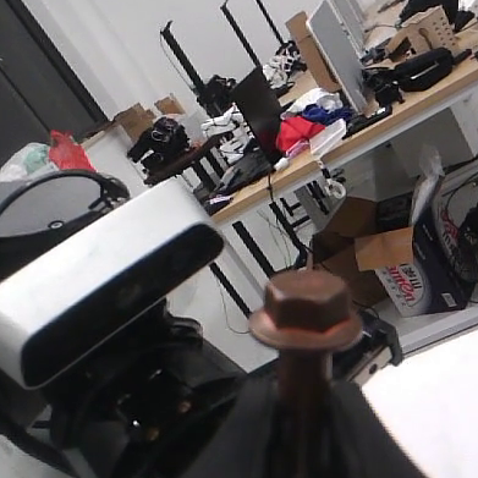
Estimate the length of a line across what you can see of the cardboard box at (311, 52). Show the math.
Physical span ≈ 26.0 cm
Endpoints: (294, 16), (329, 90)
Span in pixels = √((329 − 294)² + (90 − 16)²) = 82 px
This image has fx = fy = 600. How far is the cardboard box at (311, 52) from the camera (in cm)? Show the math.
Distance = focal length × physical span ÷ span in pixels = 600 × 26.0 ÷ 82 = 190.2 cm
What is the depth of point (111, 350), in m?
0.191
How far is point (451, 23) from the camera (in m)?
1.855
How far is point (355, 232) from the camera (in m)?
2.234
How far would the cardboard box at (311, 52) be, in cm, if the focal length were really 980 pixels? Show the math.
Distance = focal length × physical span ÷ span in pixels = 980 × 26.0 ÷ 82 = 310.7 cm
